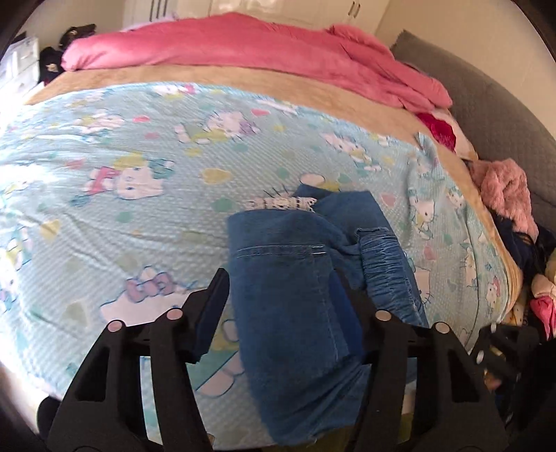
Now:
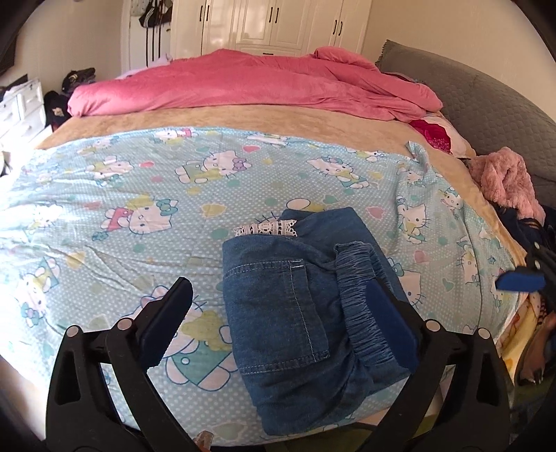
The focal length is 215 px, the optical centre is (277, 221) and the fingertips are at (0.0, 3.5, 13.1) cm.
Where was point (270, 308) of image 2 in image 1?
[288, 302]
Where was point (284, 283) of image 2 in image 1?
[306, 272]
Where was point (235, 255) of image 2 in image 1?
[244, 233]
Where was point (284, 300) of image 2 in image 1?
[305, 292]
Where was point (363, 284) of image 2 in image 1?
[392, 271]
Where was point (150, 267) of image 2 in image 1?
[138, 242]
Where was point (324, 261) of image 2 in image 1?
[346, 244]
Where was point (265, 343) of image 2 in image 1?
[284, 345]
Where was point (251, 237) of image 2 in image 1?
[265, 214]
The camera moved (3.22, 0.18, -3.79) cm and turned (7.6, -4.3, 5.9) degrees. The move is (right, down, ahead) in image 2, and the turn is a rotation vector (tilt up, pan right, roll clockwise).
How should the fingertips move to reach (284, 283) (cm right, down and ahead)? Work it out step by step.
Same point in image 1: (306, 272)
Lens distortion: small
With the camera's turn undone = (306, 272) rotated by (-7.6, 4.3, -5.9) degrees = (331, 300)
Parallax in x = 331 - 284 = 47 px
Pixels from centre = 331 - 277 = 54 px
Depth = (focal length × move right - pixels from centre × move ahead) / parallax = (215 × 3.22 - 54 × (-3.79)) / 47 = (692.3 - (-204.66)) / 47 = 896.96 / 47 = 19.1 cm
Right of the camera ≈ 0.6 cm
Down from the camera ≈ 5.7 cm
From the fingertips = (right, down, depth) - fingertips = (0.6, 5.7, 19.1) - (0.0, 3.5, 13.1) = (0.6, 2.2, 6.0) cm
Between the fingers? no
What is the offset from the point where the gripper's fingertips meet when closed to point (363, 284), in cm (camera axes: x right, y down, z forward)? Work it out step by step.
Same point in image 1: (392, 271)
Lens distortion: too large to triangulate
Depth by eye ≈ 16.2 cm
Right of the camera ≈ 7.1 cm
Down from the camera ≈ 5.2 cm
From the fingertips = (right, down, depth) - fingertips = (7.1, 5.2, 16.2) - (0.0, 3.5, 13.1) = (7.1, 1.7, 3.1) cm
Between the fingers? no
